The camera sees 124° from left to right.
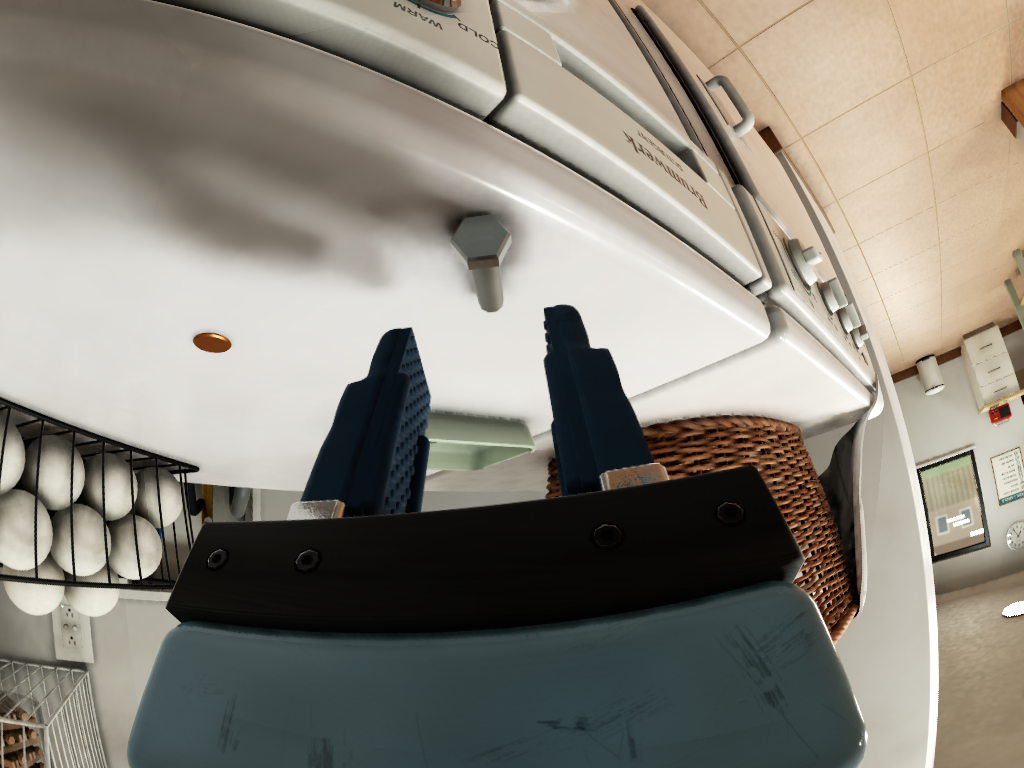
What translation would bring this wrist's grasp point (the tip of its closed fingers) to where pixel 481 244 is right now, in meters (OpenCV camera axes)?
(-0.001, -0.035, -0.005)

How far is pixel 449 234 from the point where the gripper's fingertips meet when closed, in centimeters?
4.6

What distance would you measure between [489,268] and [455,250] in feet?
0.049

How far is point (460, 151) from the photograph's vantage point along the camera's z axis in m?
0.131

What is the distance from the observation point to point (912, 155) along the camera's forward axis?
116.5 cm

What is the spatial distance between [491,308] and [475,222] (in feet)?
0.160

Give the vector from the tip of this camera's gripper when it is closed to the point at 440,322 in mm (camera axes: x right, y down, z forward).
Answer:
(-25, -19, 68)

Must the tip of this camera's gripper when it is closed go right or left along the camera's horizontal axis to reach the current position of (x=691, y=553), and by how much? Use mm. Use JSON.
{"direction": "right", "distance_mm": 32}

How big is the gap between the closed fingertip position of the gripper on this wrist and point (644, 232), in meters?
0.095

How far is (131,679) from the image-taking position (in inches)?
18.90

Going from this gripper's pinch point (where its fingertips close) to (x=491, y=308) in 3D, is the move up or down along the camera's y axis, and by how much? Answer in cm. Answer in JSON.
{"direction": "up", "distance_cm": 2.2}

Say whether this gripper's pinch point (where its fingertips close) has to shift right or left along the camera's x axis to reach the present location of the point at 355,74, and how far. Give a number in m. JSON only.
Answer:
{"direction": "left", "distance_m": 0.036}

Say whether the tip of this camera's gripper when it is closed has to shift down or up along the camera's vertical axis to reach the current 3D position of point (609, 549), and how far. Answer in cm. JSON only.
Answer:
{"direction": "down", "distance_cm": 3.1}

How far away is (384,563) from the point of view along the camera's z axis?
6.1 centimetres

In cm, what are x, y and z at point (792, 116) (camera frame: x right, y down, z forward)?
(83.9, -80.0, 108.6)

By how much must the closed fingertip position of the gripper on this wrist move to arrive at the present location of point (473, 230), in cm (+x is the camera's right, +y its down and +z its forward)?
(-0.4, -4.1, -0.3)

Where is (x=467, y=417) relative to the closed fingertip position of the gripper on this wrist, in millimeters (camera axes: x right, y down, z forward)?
(-25, 35, 207)

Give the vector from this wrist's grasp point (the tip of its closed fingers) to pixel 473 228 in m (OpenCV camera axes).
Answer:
(-0.004, -0.042, -0.003)

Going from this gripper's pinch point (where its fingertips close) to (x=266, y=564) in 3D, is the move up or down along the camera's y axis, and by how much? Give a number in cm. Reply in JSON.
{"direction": "down", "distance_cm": 3.7}
